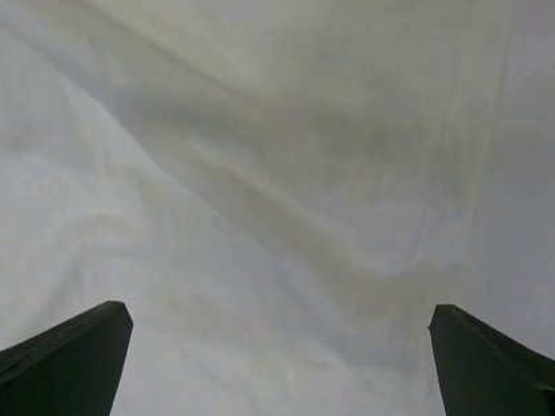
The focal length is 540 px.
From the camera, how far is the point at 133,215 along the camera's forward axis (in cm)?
19.6

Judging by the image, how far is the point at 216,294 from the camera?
212 mm

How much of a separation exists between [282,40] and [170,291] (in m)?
0.103

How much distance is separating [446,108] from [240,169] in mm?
75

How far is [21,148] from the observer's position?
18.4cm

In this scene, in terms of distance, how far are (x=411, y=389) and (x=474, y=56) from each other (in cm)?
14.8

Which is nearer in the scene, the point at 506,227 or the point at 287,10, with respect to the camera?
the point at 287,10

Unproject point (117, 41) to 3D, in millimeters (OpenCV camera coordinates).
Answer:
(-50, -52, 171)

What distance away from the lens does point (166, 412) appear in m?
0.236

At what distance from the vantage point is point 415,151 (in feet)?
0.629

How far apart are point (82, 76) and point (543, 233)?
0.180m

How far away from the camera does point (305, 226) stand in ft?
0.661

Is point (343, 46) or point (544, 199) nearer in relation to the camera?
point (343, 46)

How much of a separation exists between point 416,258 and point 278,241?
0.056 m

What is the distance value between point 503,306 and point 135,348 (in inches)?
6.20

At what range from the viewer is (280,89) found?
0.180 metres

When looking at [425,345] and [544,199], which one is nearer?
[544,199]

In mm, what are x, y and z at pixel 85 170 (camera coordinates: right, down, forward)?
(-66, -13, 188)

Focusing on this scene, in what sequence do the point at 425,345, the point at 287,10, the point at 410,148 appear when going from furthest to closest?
the point at 425,345
the point at 410,148
the point at 287,10

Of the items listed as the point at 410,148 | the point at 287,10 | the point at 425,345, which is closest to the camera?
the point at 287,10

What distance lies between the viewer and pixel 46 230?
0.196 m

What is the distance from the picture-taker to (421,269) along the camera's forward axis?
21.3 centimetres

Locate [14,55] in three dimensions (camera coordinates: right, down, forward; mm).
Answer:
(-82, -47, 171)
